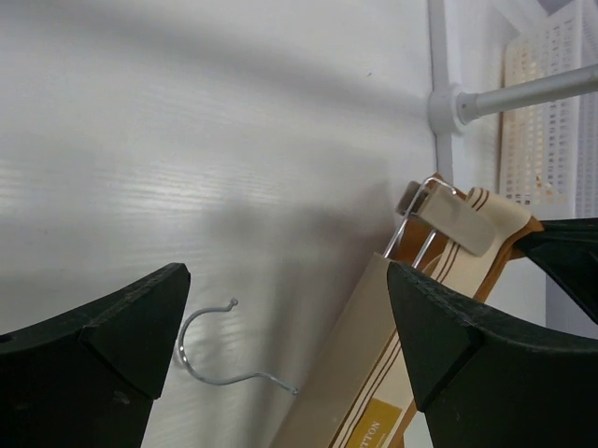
<question>what is distance of the point at (149, 191) to the camera</question>
<answer>20.4 centimetres</answer>
<question>what is distance of the point at (524, 97) to the camera</question>
<answer>35.5 centimetres</answer>
<question>what is distance of the point at (450, 219) to the camera</question>
<answer>19.1 centimetres</answer>
<question>what is distance of the point at (9, 232) to the camera</question>
<answer>16.3 centimetres</answer>
<question>what is distance of the point at (303, 281) to the camera</question>
<answer>28.3 centimetres</answer>
